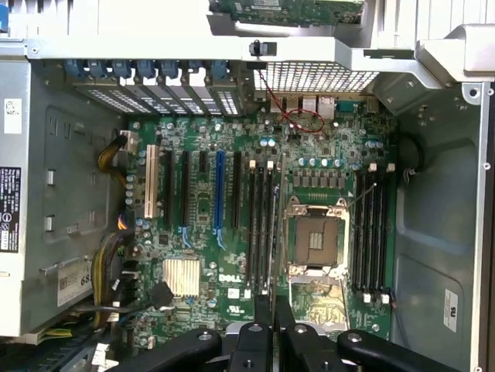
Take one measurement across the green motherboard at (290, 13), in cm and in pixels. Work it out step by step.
True span ≈ 14.4 cm
Opposite edges: (228, 13), (361, 13)
Span in pixels = 361 - 228 = 133 px
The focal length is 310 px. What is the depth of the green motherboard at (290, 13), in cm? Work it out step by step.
Depth = focal length · true span / span in pixels = 310 · 14.4 / 133 = 33.6 cm
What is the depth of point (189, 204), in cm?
36.5
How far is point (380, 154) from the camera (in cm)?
35.6
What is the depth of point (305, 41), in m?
0.21
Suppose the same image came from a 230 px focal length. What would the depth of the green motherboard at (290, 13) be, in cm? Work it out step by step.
Depth = focal length · true span / span in pixels = 230 · 14.4 / 133 = 24.9 cm
